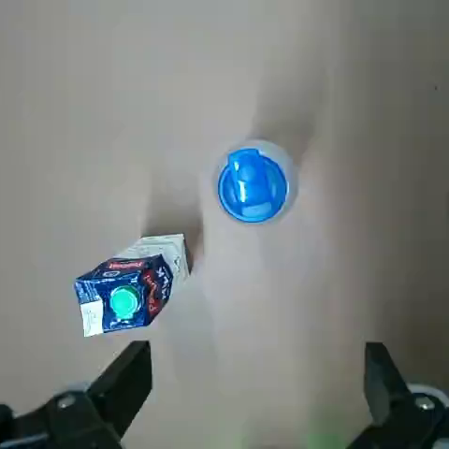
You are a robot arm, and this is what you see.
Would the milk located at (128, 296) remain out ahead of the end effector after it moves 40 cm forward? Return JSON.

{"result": false}

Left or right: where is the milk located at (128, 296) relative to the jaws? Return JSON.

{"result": "left"}

